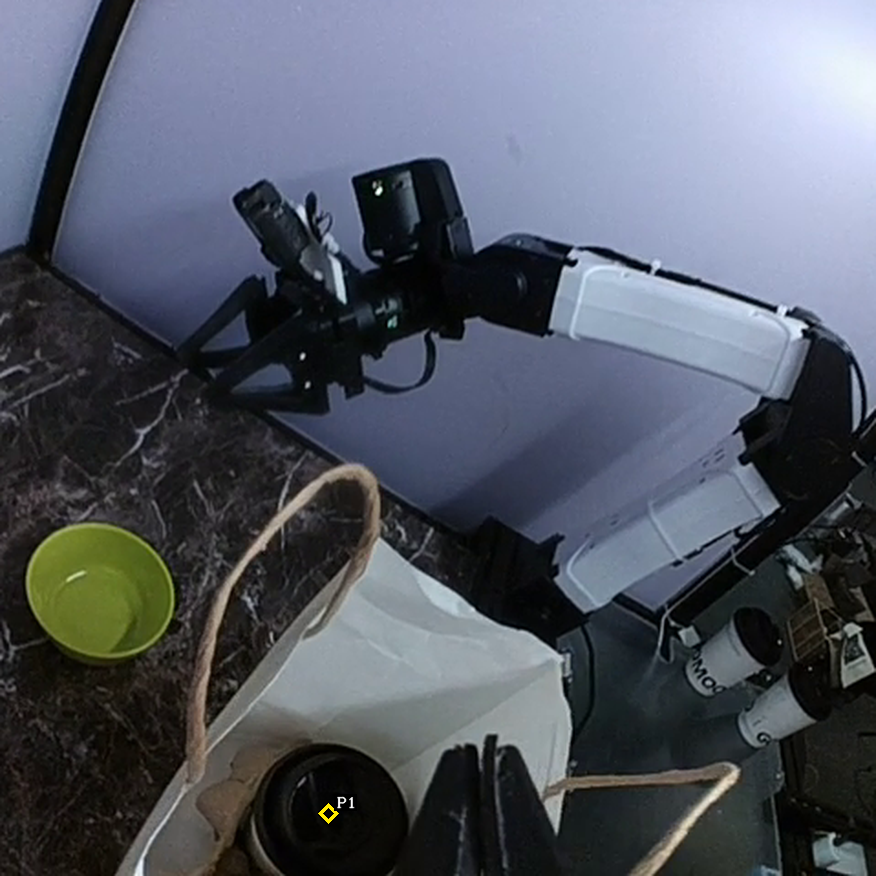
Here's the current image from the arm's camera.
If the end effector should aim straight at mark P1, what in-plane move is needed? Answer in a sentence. Move 78 mm left and 216 mm down.
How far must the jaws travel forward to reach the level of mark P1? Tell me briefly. Around 123 mm to go.
